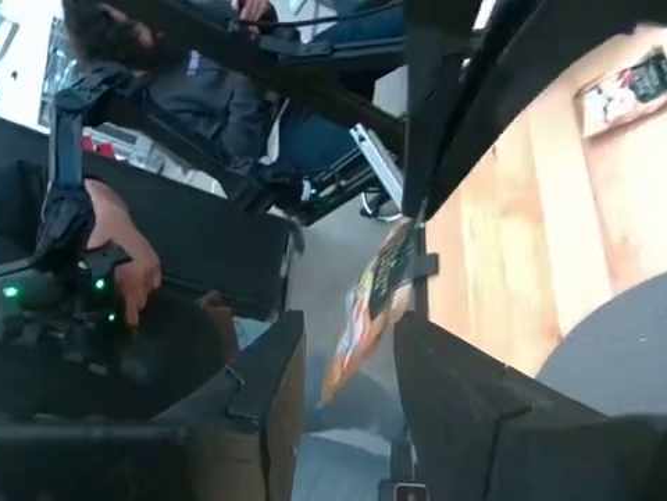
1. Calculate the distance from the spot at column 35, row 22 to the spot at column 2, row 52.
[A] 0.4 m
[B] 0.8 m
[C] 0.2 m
[A]
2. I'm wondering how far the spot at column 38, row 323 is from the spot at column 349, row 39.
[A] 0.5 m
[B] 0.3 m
[A]
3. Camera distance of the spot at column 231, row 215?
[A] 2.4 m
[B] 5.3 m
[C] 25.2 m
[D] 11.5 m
[A]
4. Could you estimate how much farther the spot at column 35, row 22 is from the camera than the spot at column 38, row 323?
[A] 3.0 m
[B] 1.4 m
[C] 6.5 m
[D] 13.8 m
[A]
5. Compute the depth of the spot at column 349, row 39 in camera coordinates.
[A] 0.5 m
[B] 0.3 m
[A]
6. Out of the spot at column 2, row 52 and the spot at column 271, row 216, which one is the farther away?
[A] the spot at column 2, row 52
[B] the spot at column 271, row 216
[A]
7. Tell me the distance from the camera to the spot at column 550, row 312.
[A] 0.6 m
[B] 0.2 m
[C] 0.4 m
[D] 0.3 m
[C]
